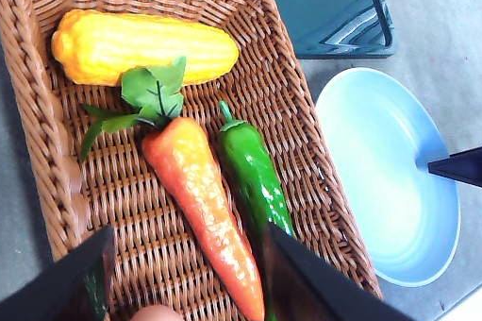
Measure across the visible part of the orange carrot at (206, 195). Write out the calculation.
Real span ≈ 12.4 cm
Edge pixels: (165, 128), (261, 285)
Span in the image = √((261 - 165)² + (285 - 128)²) = 184 px
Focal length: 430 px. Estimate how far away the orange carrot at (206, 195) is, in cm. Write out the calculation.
Depth = focal length × real span / span in the image = 430 × 12.4 / 184 = 29.0 cm
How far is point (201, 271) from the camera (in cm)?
28.7
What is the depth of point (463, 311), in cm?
42.8
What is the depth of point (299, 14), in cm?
43.4
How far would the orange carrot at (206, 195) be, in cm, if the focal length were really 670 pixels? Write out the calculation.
Depth = focal length × real span / span in the image = 670 × 12.4 / 184 = 45.2 cm
